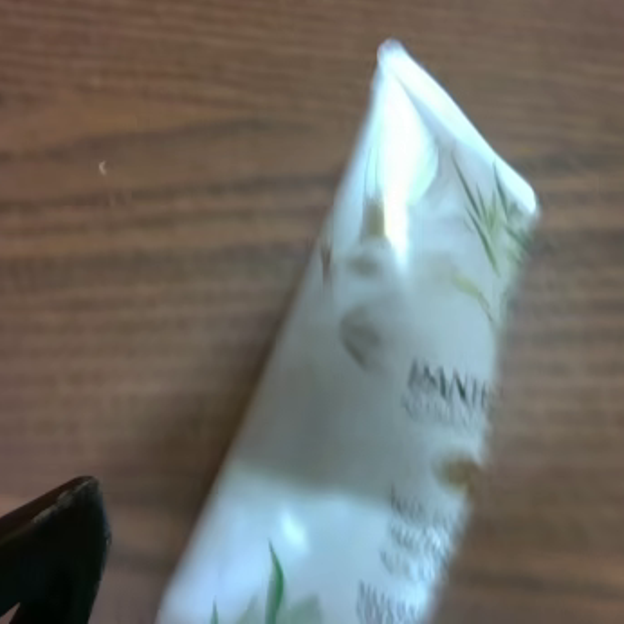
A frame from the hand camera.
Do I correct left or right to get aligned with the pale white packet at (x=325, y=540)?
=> Left.
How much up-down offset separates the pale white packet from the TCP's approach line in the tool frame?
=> 0.054 m down.
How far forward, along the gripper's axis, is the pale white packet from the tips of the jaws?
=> 0.044 m.
